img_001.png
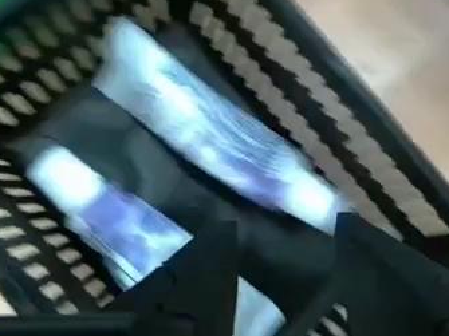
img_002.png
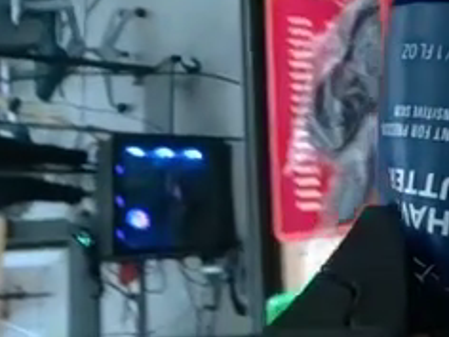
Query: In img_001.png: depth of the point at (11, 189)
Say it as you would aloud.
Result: One hundred forty-eight millimetres
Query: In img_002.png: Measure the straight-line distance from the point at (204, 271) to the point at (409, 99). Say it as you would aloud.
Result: Two thousand eight hundred fifty-four millimetres
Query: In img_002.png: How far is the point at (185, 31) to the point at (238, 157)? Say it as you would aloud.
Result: Eight hundred thirty-nine millimetres
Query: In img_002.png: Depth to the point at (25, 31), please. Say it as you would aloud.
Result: Three thousand seven hundred forty-eight millimetres
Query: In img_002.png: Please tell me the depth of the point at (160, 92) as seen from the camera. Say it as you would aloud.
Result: Three thousand two hundred eighty-six millimetres
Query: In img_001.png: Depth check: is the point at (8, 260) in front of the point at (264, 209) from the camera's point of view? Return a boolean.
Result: True
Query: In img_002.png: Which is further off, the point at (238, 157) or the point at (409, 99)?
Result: The point at (238, 157)
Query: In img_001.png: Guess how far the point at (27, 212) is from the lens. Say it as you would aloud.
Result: One hundred forty-six millimetres
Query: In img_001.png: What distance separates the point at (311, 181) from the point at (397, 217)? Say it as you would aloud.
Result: Thirty-two millimetres
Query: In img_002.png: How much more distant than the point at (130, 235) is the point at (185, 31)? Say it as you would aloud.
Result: Six hundred sixty-nine millimetres
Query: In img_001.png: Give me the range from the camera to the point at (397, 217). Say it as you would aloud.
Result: One hundred forty-eight millimetres
